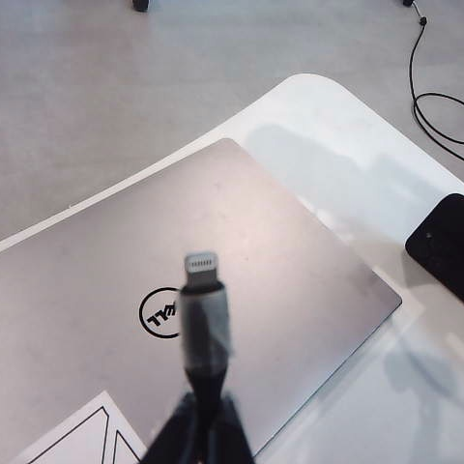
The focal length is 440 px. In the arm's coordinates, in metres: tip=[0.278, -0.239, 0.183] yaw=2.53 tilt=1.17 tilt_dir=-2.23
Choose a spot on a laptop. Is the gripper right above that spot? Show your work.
Laptop: at (57, 319)
Going straight down, the gripper lands at: (205, 409)
Offset right in the picture ≈ -0.100 m
Offset up in the picture ≈ 0.111 m
Picture right, in the arm's axes = (cos(yaw), sin(yaw)) = (cos(2.53), sin(2.53)) = (-0.819, 0.574)
Picture up, in the arm's axes = (-sin(yaw), cos(yaw)) = (-0.574, -0.819)
Move = offset right × picture right + offset up × picture up = -0.100 × (-0.819, 0.574) + 0.111 × (-0.574, -0.819) = (0.018, -0.148) m
New position = tip + move = (0.278, -0.239) + (0.018, -0.148) = (0.296, -0.387) m
Distance to move = √(0.018² + (-0.148)²) = 0.149 m
Lined up (within 0.02 m)? 0.149 ≥ 0.02, so no
